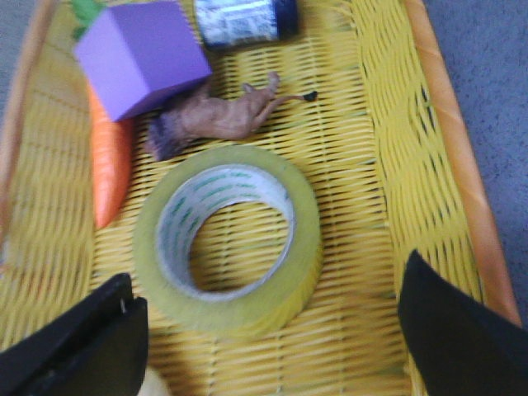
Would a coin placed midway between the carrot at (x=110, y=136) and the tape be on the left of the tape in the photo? yes
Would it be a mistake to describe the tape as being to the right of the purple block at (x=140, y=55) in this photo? no
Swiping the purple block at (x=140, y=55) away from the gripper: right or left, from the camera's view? left
